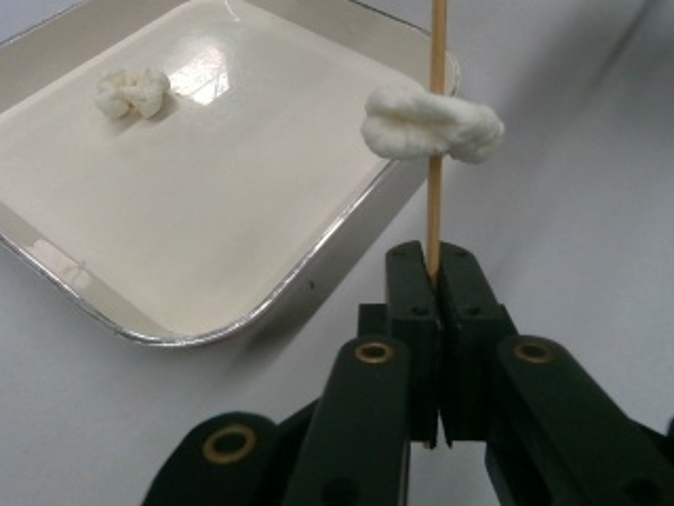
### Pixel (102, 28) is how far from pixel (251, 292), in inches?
roughly 5.6 inches

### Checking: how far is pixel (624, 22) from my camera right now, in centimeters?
roughly 20.6 centimeters

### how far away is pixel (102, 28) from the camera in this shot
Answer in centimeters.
roughly 20.0 centimeters

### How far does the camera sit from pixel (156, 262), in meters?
roughly 0.148 meters

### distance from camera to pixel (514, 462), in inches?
roughly 2.6 inches

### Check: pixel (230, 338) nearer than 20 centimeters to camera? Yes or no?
yes

